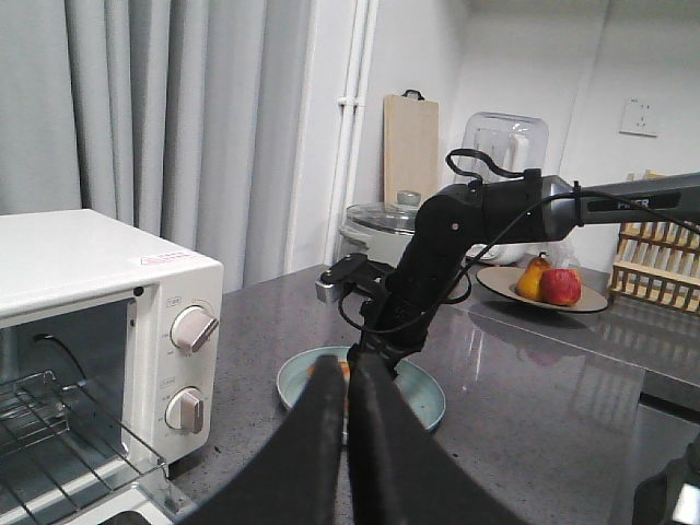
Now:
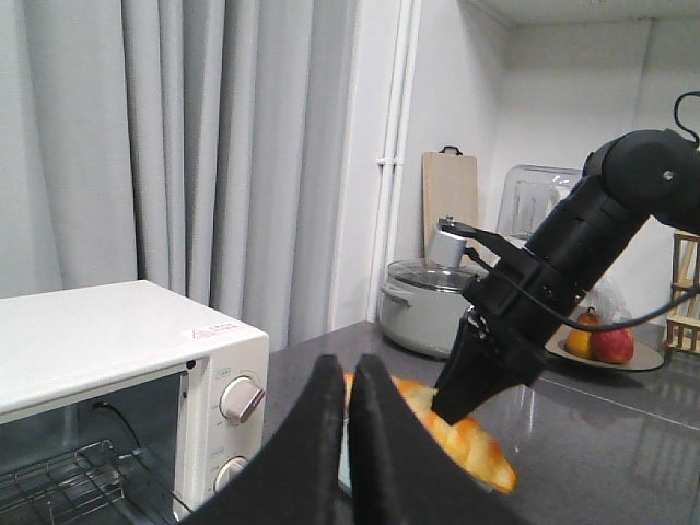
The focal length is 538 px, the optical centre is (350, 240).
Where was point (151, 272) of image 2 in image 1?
[96, 202]
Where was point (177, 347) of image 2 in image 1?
[123, 273]
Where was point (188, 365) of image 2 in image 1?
[136, 292]
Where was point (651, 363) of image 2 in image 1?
[596, 305]
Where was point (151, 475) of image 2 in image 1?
[98, 406]
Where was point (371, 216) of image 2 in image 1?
[330, 157]
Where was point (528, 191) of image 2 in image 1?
[488, 139]
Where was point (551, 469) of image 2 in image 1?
[499, 401]
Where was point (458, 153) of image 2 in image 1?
[420, 98]
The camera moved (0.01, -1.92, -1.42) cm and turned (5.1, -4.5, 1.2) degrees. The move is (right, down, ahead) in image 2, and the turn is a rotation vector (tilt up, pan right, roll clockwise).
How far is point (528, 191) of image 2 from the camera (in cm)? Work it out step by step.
Same point in image 1: (488, 139)
Lens distortion: small
Corrected for the turn = (488, 139) rotated by (-5.1, 4.5, -1.2) degrees = (530, 183)
Shift in y = 183 − 191 = -8 px, too small to triangulate
Depth by eye ≈ 140.2 cm
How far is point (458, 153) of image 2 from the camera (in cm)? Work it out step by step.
Same point in image 1: (420, 98)
Lens distortion: small
Corrected for the turn = (420, 98) rotated by (-5.1, 4.5, -1.2) degrees = (459, 145)
Shift in y = 145 − 153 = -8 px, too small to triangulate
Depth by eye ≈ 134.0 cm
